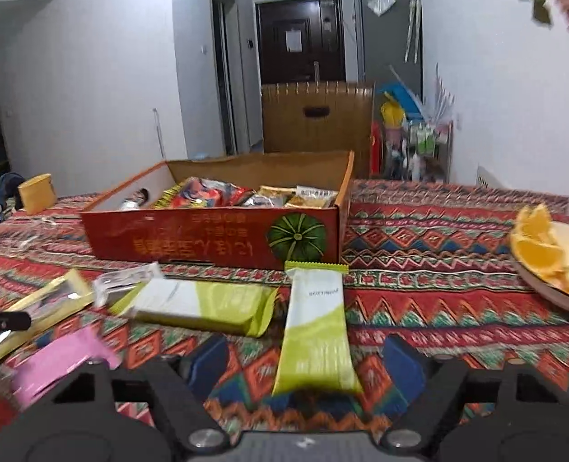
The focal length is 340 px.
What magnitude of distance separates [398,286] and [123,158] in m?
3.176

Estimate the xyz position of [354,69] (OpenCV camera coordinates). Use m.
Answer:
(0.914, -2.241, 4.167)

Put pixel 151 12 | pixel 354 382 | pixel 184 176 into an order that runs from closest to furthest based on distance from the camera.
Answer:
pixel 354 382
pixel 184 176
pixel 151 12

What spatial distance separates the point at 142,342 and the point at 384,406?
199mm

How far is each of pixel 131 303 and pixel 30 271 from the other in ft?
0.868

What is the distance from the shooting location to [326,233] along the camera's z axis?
306mm

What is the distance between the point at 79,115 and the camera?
278.0 cm

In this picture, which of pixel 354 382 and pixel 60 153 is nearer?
pixel 354 382

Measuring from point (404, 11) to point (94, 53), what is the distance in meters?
2.784

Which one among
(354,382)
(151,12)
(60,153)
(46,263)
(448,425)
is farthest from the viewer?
(60,153)

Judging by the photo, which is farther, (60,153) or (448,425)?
(60,153)

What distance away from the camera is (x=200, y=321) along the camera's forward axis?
26.0 cm

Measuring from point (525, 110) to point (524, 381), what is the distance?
1.092m

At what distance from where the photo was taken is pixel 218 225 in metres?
0.329

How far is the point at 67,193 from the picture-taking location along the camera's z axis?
10.573ft

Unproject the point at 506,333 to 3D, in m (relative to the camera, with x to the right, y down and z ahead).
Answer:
(0.178, 0.080, 0.219)

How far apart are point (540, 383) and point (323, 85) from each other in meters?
1.177

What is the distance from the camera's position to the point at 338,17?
3867mm

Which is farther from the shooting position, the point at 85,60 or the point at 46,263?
the point at 85,60

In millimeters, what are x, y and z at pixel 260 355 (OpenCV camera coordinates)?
(-18, 92, 236)

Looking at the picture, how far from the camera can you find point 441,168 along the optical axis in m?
1.841

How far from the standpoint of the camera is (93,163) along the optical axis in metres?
2.992

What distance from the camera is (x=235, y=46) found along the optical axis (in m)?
3.680
